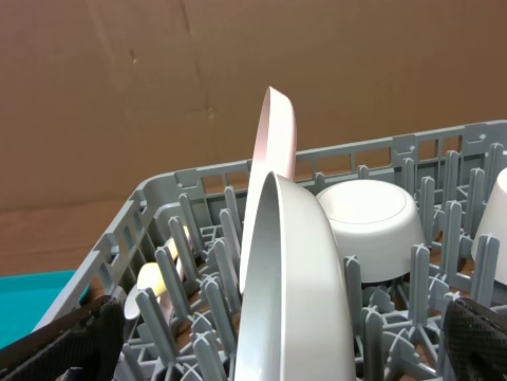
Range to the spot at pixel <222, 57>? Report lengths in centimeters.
56.2 centimeters.
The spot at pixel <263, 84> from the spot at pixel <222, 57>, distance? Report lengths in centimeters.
7.8 centimeters.
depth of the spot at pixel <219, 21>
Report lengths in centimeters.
53.9 centimeters.
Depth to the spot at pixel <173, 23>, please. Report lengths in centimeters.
54.7 centimeters.
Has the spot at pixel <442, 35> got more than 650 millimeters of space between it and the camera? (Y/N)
N.
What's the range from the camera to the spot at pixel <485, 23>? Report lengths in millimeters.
496 millimeters.
